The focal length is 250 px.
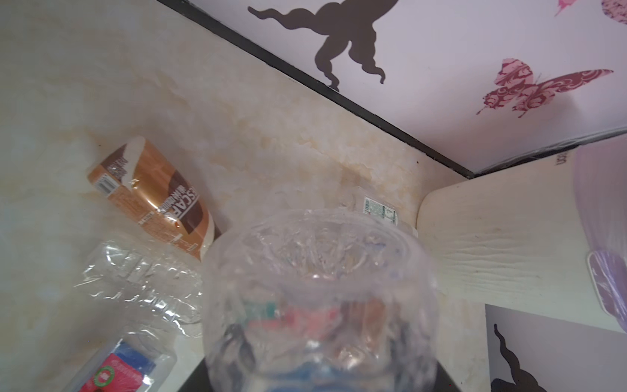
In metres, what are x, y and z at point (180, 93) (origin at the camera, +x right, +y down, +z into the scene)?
(-0.163, -0.118, 0.308)

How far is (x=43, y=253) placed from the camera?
0.730ft

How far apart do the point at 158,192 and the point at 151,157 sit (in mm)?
30

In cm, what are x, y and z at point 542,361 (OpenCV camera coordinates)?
(52.3, 35.3, 57.1)

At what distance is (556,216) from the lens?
33.1 centimetres

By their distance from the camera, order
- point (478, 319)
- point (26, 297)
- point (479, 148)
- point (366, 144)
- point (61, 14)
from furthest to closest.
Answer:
point (479, 148), point (478, 319), point (366, 144), point (61, 14), point (26, 297)

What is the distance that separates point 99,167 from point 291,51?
32.0 cm

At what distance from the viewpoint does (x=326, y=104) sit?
439 millimetres

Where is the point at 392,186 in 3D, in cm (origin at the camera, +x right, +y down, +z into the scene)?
(15.9, -1.9, 50.2)

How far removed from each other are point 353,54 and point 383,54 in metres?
0.051

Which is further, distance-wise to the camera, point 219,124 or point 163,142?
point 219,124

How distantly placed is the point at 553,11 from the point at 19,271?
2.126 feet

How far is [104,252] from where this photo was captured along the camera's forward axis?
0.806ft

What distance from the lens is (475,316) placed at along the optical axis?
591 mm

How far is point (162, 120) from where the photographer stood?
0.293 meters

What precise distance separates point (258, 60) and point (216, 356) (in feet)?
1.268

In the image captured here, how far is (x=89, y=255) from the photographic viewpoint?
23.9cm

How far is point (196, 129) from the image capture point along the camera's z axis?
312mm

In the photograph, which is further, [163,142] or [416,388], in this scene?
[163,142]

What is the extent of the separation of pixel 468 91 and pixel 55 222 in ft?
2.041

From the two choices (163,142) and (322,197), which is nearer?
(163,142)

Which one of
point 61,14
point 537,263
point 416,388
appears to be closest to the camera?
point 416,388

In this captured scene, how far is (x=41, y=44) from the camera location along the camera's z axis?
24.4 centimetres
